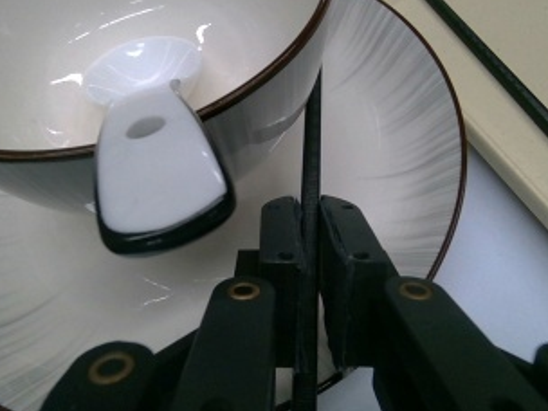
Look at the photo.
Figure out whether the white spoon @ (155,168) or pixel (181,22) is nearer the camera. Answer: the white spoon @ (155,168)
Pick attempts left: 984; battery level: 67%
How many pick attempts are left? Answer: 984 pick attempts
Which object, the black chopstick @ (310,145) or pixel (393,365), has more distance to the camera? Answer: the black chopstick @ (310,145)
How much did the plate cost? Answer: The photo doesn't show what the plate cost, so I can't tell.
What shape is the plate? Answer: Round
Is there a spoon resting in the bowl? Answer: Yes, a spoon is resting in the bowl.
